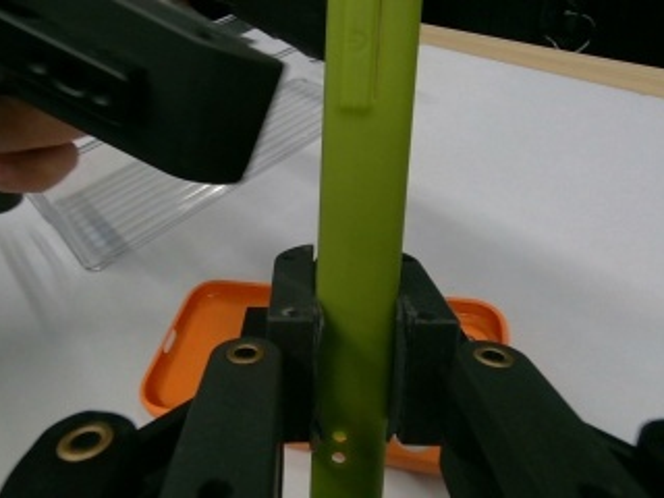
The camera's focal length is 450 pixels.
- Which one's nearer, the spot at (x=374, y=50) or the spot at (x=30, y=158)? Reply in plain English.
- That would be the spot at (x=374, y=50).
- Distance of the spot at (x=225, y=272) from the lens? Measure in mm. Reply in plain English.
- I'd estimate 252 mm.
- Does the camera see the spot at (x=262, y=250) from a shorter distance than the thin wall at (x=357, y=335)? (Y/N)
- N
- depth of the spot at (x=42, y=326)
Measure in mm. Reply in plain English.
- I'd say 236 mm.
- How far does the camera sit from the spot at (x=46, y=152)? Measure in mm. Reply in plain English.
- That's 163 mm.
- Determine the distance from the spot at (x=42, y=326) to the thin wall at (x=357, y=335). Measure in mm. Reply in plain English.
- About 229 mm.
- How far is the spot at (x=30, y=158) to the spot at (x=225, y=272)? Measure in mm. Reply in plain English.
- That's roughly 116 mm.
